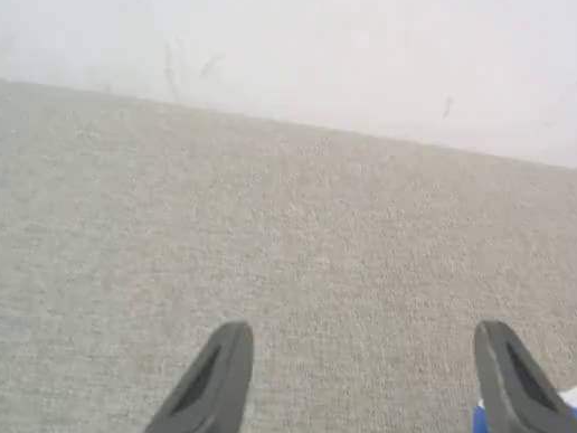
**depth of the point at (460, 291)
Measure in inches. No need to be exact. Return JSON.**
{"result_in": 11}

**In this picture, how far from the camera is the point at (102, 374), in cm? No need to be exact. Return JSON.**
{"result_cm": 22}

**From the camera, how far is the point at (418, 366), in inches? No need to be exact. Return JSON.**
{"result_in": 9}

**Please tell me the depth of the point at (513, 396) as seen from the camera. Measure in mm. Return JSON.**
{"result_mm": 79}

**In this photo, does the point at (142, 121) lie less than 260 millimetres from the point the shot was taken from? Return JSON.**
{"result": false}

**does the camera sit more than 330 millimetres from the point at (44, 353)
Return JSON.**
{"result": false}

